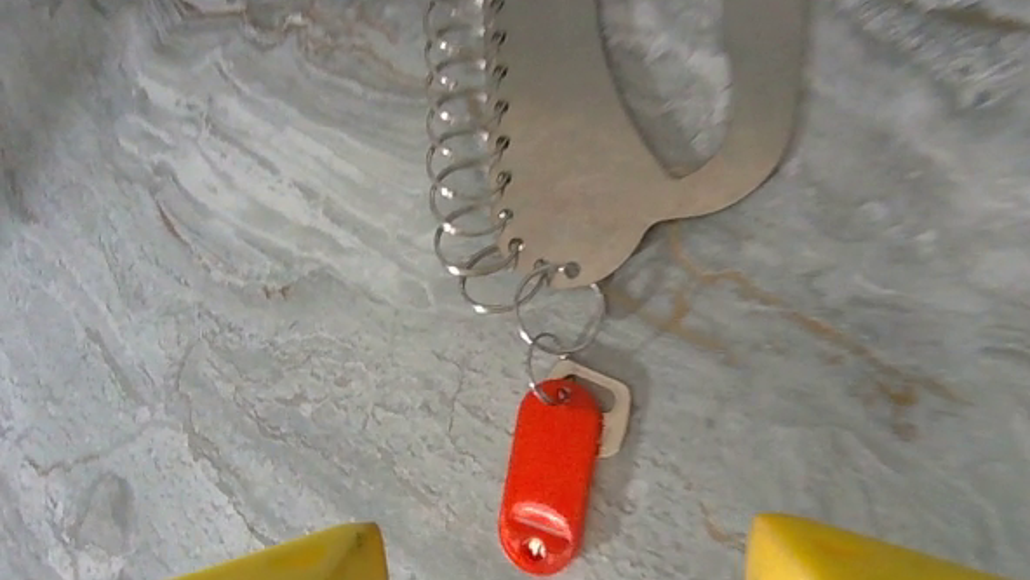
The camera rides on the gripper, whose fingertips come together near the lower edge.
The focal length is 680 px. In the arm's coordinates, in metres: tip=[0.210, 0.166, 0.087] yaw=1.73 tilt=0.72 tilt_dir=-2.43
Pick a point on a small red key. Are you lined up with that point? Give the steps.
Small red key: at (554, 450)
Spot straight below the gripper: (696, 489)
Gap right in the image ≈ -0.033 m
Gap up in the image ≈ 0.009 m
Image right, in the arm's axes = (cos(yaw), sin(yaw)) = (cos(1.73), sin(1.73)) = (-0.159, 0.987)
Image up, in the arm's axes = (-sin(yaw), cos(yaw)) = (-0.987, -0.159)
Move = gap right × image right + gap up × image up = -0.033 × (-0.159, 0.987) + 0.009 × (-0.987, -0.159) = (-0.004, -0.034) m
New position = tip + move = (0.210, 0.166) + (-0.004, -0.034) = (0.206, 0.132) m
Distance to move = √((-0.004)² + (-0.034)²) = 0.034 m
Lined up (within 0.02 m)? 0.034 ≥ 0.02, so no
